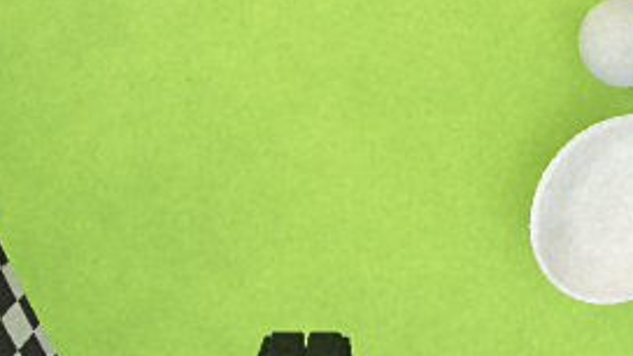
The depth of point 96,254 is 34.4 cm.
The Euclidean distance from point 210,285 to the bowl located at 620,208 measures 23.0 cm.
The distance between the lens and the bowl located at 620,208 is 31.5 cm.
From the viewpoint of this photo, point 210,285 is 34.5 cm away.
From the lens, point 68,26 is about 30.4 cm away.
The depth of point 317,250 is 33.5 cm.
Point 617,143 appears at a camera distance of 30.2 cm.
